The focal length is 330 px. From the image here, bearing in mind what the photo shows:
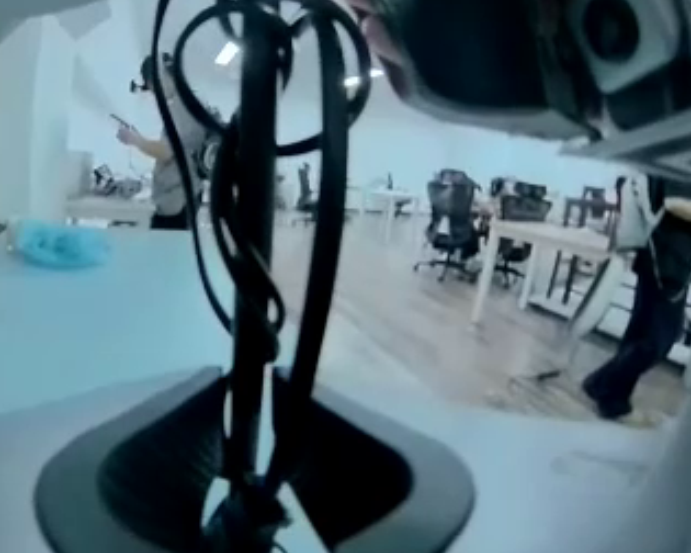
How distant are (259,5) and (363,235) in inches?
194.58

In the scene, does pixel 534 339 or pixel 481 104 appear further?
pixel 534 339

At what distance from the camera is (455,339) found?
2.336 m

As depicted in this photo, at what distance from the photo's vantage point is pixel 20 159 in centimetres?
63.7

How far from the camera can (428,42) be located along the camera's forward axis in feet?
0.306

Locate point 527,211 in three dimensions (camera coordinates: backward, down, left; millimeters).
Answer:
(-3242, -568, -1810)

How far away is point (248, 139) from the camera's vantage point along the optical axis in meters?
0.083

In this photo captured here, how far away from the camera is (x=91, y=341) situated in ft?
1.090

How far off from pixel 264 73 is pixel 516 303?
3499 mm

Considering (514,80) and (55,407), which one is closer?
(514,80)

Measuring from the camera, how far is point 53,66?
675 millimetres

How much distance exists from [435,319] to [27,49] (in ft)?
9.150

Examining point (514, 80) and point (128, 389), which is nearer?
point (514, 80)

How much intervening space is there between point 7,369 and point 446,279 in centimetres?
365.3

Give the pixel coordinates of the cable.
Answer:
(176, 139)

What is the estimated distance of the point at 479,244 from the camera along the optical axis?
3788 millimetres

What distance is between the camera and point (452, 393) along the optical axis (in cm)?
173.7

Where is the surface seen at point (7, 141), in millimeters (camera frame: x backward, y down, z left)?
(-593, -378, 991)
